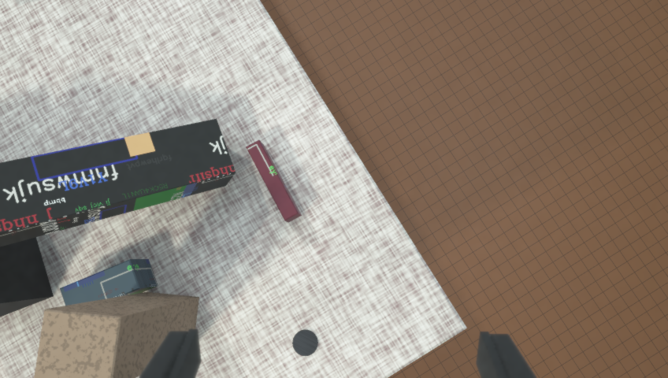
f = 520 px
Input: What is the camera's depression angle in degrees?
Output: 82
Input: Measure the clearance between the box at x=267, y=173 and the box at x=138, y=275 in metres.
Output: 0.108
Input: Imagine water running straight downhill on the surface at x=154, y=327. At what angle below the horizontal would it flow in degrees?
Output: 90
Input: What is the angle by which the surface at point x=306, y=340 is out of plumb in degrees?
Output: 90
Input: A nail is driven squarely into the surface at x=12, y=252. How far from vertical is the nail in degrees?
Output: 90
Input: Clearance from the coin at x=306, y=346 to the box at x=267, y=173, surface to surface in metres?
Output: 0.081
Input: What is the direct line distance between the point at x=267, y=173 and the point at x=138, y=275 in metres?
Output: 0.117
